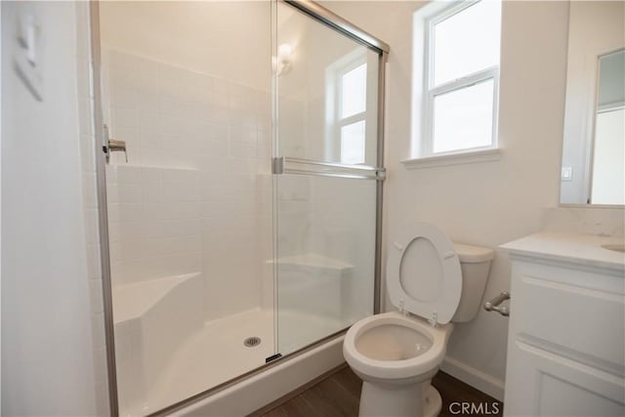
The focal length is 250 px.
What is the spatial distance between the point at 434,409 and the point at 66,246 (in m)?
1.50

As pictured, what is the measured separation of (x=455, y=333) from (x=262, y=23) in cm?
256

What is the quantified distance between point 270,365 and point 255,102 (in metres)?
1.81

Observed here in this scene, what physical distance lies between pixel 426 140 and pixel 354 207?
623mm

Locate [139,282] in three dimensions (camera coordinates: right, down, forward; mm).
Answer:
(-1059, 453, 1521)

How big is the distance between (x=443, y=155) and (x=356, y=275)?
947 millimetres

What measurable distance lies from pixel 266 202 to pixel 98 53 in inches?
55.9

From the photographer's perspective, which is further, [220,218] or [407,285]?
[220,218]

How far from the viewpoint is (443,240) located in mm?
1123

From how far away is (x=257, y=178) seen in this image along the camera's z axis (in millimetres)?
2016

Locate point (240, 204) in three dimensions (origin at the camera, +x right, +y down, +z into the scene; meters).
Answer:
(-0.56, -0.03, 1.94)

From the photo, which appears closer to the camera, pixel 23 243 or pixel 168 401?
pixel 23 243

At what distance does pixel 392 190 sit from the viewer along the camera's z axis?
1679mm

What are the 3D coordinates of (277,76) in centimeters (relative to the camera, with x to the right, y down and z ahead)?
(-18, -70, 132)

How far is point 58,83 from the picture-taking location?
491mm

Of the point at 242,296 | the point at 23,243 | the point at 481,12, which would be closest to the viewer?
the point at 23,243

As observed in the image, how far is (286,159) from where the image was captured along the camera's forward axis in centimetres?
130

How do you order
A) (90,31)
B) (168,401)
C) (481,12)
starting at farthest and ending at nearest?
(481,12) > (168,401) > (90,31)

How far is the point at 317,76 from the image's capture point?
1.53 m

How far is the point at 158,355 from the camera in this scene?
1297mm

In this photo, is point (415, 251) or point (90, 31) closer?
point (90, 31)

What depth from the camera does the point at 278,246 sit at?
1.43 meters

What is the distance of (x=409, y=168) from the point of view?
1555 mm
